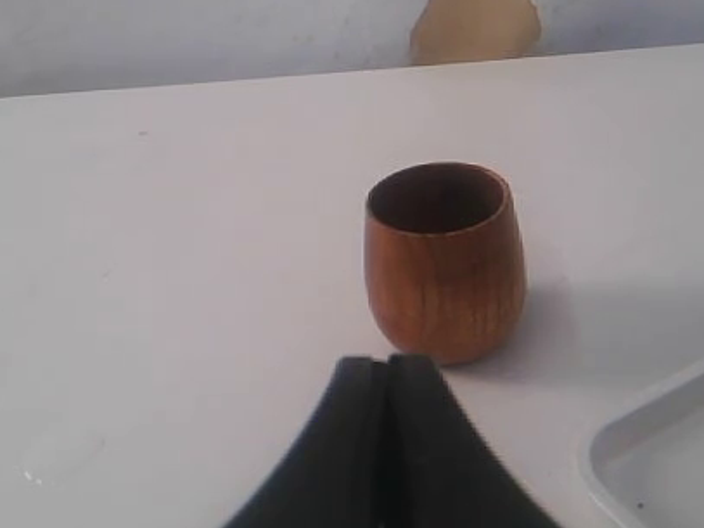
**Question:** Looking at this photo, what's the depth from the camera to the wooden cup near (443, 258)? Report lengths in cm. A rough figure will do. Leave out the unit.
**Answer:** 36

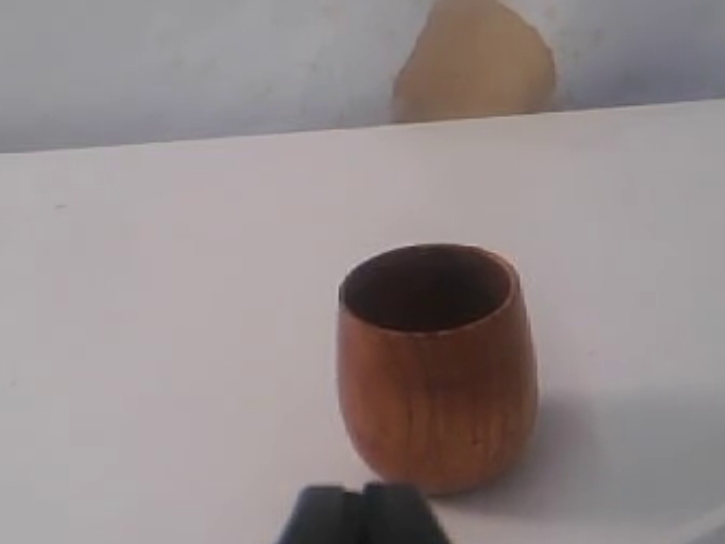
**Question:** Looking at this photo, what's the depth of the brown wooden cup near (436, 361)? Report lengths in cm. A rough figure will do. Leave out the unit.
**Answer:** 36

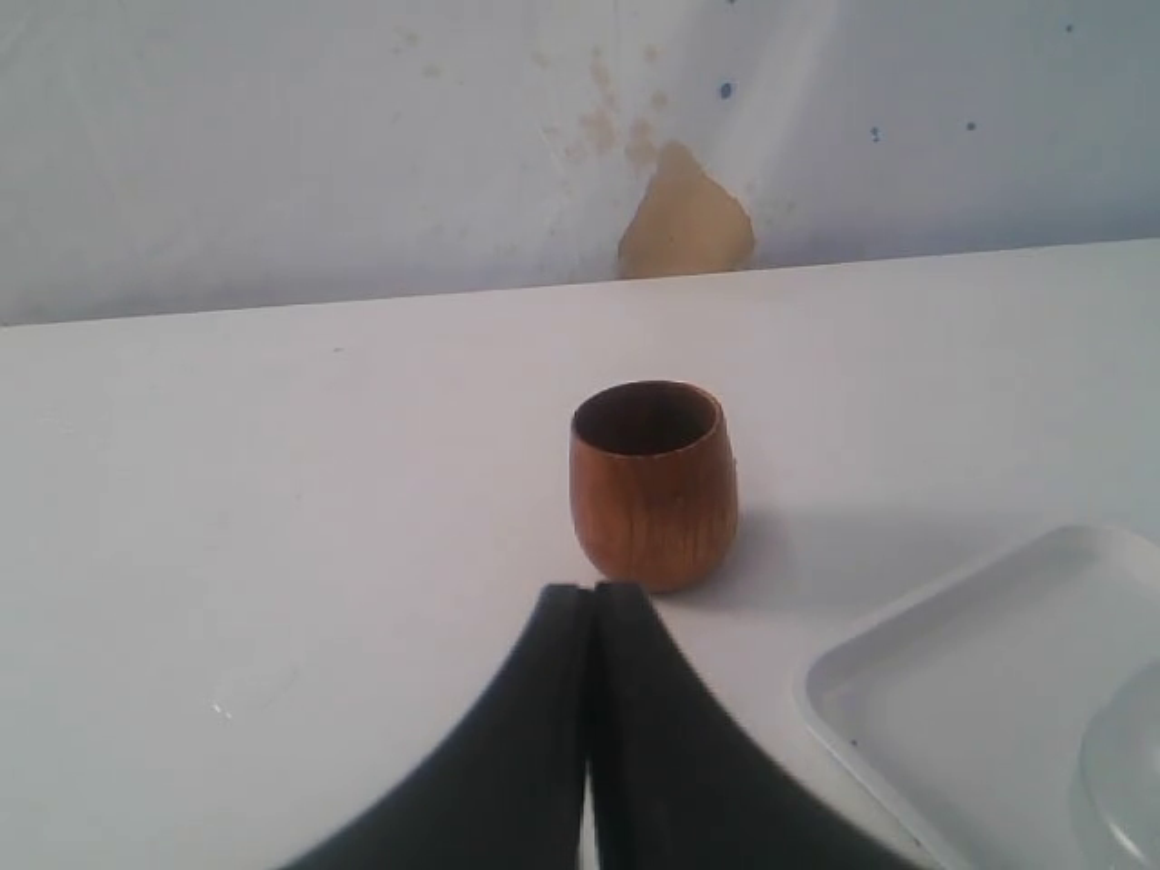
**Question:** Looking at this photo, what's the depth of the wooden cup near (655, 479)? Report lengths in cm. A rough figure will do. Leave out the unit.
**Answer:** 36

